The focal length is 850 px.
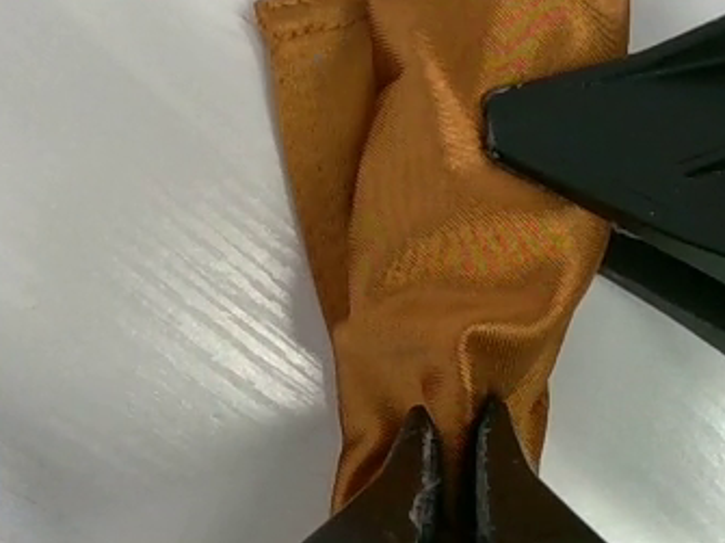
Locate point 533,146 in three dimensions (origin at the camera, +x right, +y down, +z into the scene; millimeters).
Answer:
(28, -21, 138)

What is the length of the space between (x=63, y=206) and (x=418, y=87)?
0.203 ft

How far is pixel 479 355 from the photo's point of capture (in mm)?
134

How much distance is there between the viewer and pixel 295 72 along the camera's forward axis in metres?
0.158

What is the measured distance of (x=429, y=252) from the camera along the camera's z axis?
14.0 cm

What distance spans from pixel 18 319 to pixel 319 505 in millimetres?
60

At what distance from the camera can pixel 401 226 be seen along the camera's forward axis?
144 mm

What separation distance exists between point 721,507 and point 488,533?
4.92 inches

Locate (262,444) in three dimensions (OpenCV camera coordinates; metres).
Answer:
(-0.017, 0.031, 0.153)

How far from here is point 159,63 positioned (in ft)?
0.500

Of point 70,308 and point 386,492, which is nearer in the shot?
point 386,492

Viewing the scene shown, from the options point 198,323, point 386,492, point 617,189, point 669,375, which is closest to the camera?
point 386,492

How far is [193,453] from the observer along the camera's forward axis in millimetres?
148

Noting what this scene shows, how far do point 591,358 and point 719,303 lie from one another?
1.65 inches

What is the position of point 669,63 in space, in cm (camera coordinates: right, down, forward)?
(5.1, -3.4, 13.7)

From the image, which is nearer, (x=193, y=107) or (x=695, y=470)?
(x=193, y=107)

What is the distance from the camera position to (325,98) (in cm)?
15.9

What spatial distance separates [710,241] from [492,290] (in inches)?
1.41

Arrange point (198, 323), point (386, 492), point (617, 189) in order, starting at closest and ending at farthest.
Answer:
point (386, 492) → point (617, 189) → point (198, 323)

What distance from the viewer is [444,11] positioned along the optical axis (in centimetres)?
15.0

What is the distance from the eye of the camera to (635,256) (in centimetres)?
14.9

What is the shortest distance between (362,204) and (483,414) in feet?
0.139

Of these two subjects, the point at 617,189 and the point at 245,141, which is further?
the point at 245,141
